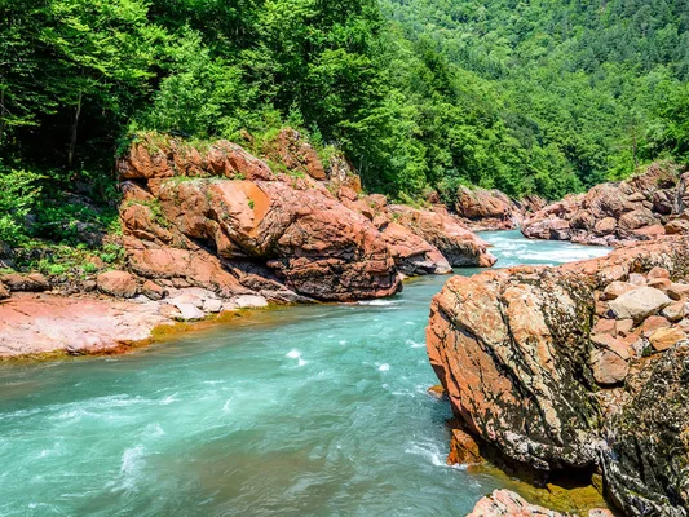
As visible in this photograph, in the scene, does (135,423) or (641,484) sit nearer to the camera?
(641,484)

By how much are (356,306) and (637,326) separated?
43.3ft

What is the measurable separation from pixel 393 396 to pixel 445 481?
11.6 feet

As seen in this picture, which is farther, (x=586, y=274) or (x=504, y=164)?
(x=504, y=164)

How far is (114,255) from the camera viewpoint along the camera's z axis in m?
18.3

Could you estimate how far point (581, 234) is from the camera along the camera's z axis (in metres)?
46.0

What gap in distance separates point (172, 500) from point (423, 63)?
6863 cm

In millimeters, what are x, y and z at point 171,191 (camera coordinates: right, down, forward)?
(-7461, -2870, 20078)

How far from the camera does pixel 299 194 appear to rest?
810 inches

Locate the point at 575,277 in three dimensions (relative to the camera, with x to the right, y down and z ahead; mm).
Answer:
(4330, 350, 8693)

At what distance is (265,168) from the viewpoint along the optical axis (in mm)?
21327

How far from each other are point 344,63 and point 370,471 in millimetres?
27729

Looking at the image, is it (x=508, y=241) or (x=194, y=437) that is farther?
(x=508, y=241)

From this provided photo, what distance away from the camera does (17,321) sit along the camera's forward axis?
13.8 metres

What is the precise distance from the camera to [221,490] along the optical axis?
770 cm

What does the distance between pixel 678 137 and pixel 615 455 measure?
1783 inches

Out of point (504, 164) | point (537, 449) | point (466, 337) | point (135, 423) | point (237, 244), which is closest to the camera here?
point (537, 449)

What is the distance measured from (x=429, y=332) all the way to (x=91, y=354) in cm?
1026

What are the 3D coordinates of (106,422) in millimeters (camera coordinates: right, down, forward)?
(-5035, 3460, 9873)

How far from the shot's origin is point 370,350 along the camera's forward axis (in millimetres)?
14419

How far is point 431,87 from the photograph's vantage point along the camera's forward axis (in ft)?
208

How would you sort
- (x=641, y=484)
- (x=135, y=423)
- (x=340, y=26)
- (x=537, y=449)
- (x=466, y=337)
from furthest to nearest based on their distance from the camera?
(x=340, y=26)
(x=135, y=423)
(x=466, y=337)
(x=537, y=449)
(x=641, y=484)

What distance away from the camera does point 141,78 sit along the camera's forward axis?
79.3 feet
